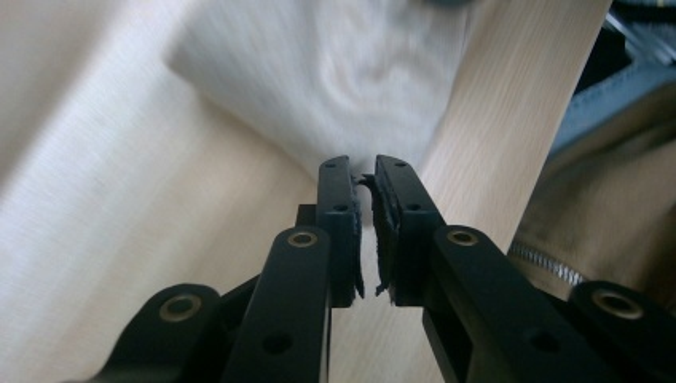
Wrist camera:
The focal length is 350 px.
From the camera, how far is the spot at x=507, y=94 in millimeters? Leave out the unit.
Answer: 160
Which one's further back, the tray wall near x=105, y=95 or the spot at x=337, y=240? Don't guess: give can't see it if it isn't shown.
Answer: can't see it
Find the cloth and give the pixel. Don't guess: give can't see it if it isn't shown.
Answer: x=349, y=72
distance from camera to the spot at x=27, y=98 in millimeters? Leave out the unit.
Answer: 114
